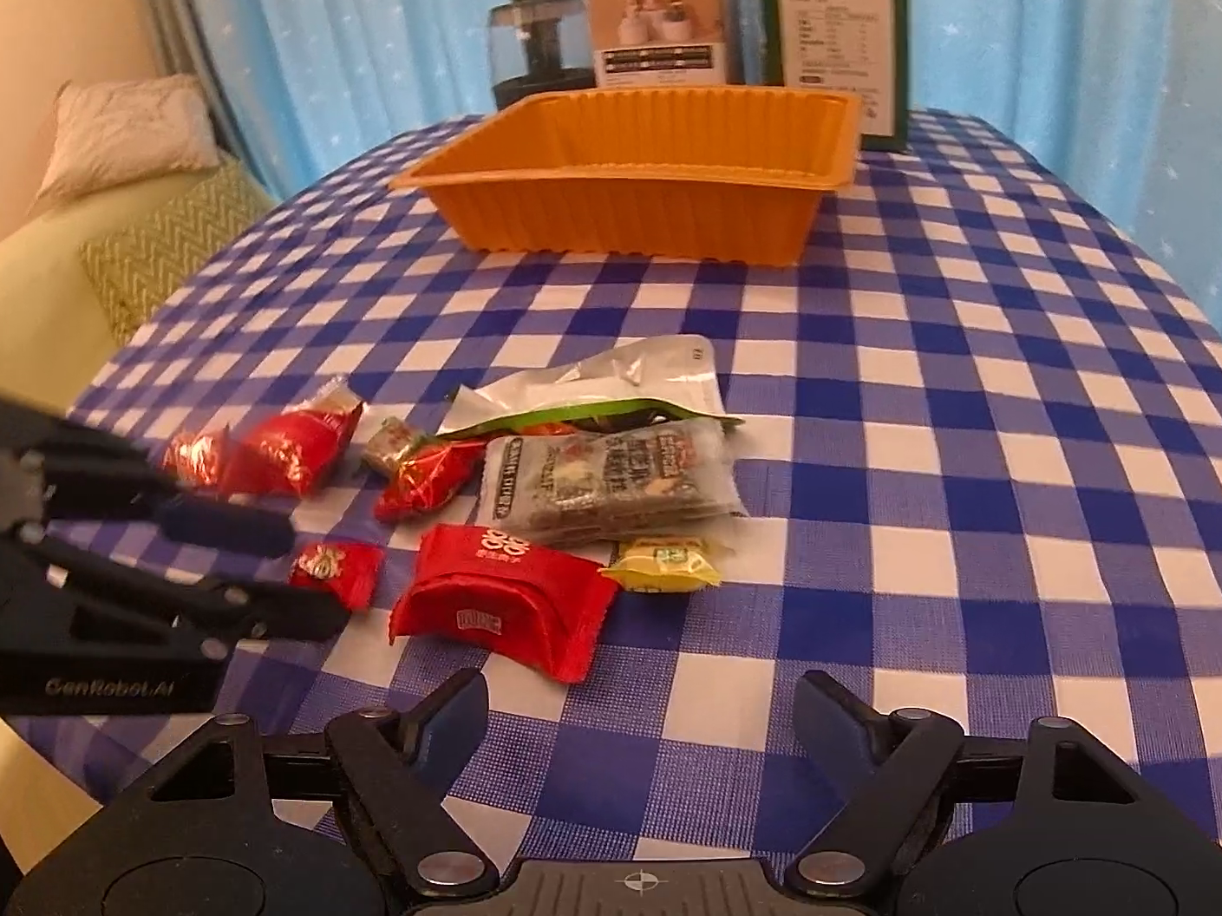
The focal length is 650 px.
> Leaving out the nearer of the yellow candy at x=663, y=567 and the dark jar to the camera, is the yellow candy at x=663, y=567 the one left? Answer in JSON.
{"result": "no"}
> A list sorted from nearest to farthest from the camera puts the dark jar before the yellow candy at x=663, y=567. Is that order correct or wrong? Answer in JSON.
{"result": "wrong"}
